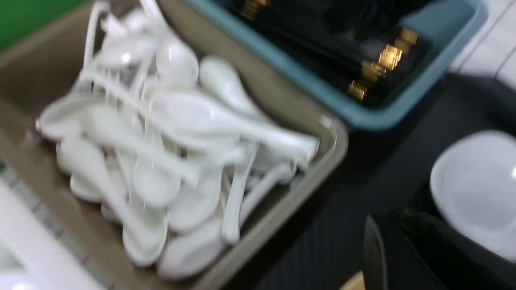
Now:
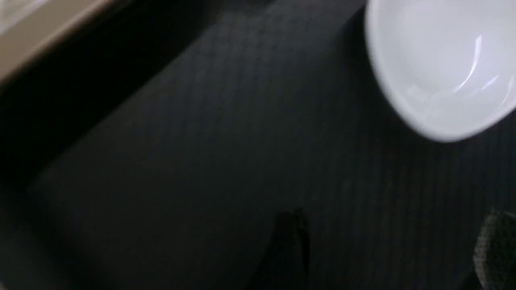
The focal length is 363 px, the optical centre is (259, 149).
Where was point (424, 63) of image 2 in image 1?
[494, 208]
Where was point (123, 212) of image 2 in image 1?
out of view
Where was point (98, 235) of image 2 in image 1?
out of view
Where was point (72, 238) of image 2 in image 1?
out of view
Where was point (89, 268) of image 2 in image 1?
out of view
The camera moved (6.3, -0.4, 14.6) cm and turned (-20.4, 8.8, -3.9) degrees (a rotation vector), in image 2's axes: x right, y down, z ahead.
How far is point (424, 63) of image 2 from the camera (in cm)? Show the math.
Same point in image 1: (494, 208)
Lens distortion: small
With the camera's turn undone = (494, 208) rotated by (20.4, -8.8, 3.9) degrees = (421, 91)
Parallax in y = 91 - 63 = 28 px
Pixels from centre = 91 - 149 = -58 px
Depth = (focal length * move down - pixels from centre * move ahead) / parallax = (363 * (-0.4) - (-58) * 14.6) / 28 = (-145.2 - (-846.8)) / 28 = 701.6 / 28 = 25.1 cm
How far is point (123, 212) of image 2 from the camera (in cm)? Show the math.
Same point in image 1: out of view, so can't triangulate
Depth by eye ≈ 22.8 cm
